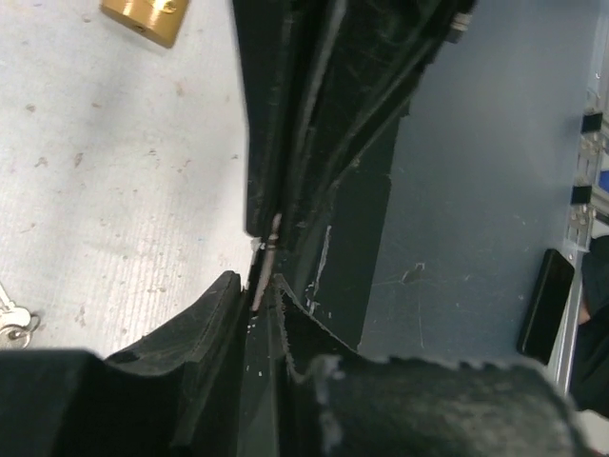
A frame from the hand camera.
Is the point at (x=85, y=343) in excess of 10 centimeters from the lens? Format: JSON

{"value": true}

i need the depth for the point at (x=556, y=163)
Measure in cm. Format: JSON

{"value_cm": 64.9}

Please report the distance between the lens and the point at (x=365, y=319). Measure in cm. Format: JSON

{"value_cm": 43.9}

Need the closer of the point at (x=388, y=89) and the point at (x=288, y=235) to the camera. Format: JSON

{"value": "point at (x=388, y=89)"}

